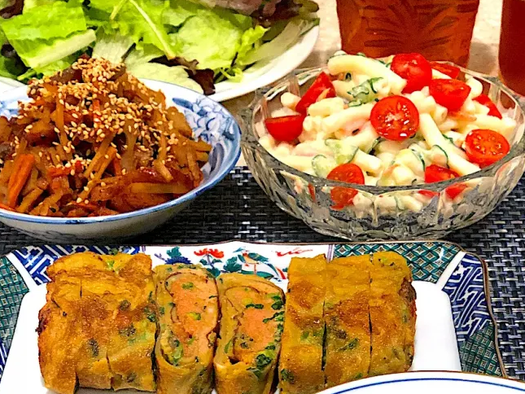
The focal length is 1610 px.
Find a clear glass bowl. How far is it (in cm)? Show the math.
Pixel: (387, 201)
Edges: (255, 178), (517, 180)
Size in the image = √((517 - 255)² + (180 - 178)²) = 262 px
Actual size ≈ 11.6 cm
Distance from the camera = focal length × actual size / size in the image = 1610 × 11.6 / 262 = 71.3 cm
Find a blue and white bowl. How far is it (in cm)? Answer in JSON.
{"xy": [86, 228], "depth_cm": 71.2}
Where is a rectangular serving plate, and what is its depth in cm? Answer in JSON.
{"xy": [25, 295], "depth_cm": 69.0}
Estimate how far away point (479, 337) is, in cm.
65.9
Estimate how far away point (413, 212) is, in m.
0.702
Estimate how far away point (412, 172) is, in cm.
70.9
